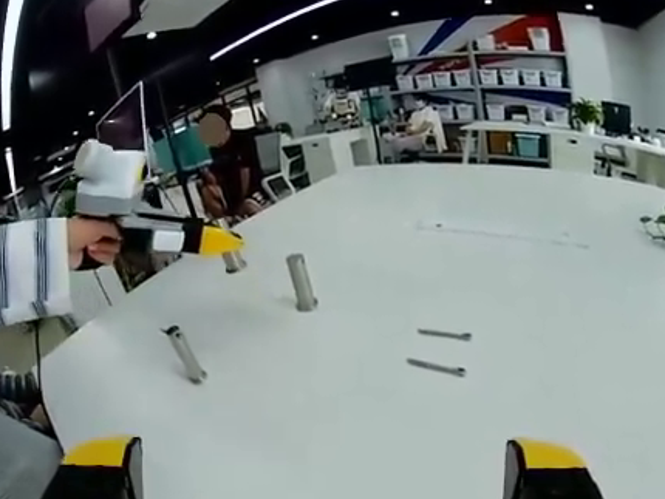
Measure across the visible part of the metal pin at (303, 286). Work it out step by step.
Physical span: about 6.9 cm
Edges: (295, 253), (309, 310)
Apparent span = sqrt((309 - 295)^2 + (310 - 253)^2) = 59 px
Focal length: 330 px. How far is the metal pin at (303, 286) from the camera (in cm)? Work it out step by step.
Depth = focal length * physical span / apparent span = 330 * 6.9 / 59 = 38.6 cm
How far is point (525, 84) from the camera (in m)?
3.132
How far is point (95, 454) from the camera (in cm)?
10.8
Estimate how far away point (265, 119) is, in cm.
532.2
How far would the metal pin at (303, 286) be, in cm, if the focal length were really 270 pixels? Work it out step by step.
Depth = focal length * physical span / apparent span = 270 * 6.9 / 59 = 31.6 cm
